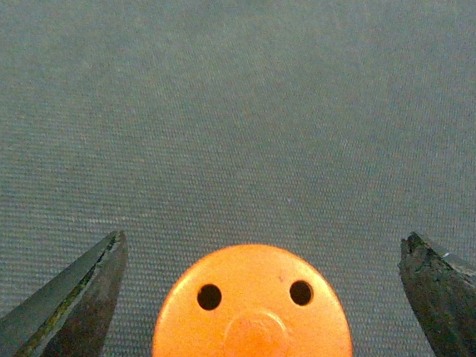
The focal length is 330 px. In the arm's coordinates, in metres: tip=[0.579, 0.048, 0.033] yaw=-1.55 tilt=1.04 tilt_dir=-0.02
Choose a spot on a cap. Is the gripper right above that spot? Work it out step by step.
Cap: pixel (254, 303)
Where the gripper would land: (240, 276)
Gap right in the picture ≈ -0.004 m
Gap up in the picture ≈ -0.020 m
Picture right, in the arm's axes = (cos(yaw), sin(yaw)) = (cos(-1.55), sin(-1.55)) = (0.021, -1.000)
Picture up, in the arm's axes = (-sin(yaw), cos(yaw)) = (1.000, 0.021)
Move = gap right · picture right + gap up · picture up = -0.004 · (0.021, -1.000) + (-0.020) · (1.000, 0.021) = (-0.020, 0.004) m
Target = tip + move = (0.579, 0.048) + (-0.020, 0.004) = (0.559, 0.052) m
Distance to move = √((-0.020)² + 0.004²) = 0.02040 m
Lined up (within 0.02 m)? 0.02040 ≥ 0.02, so no
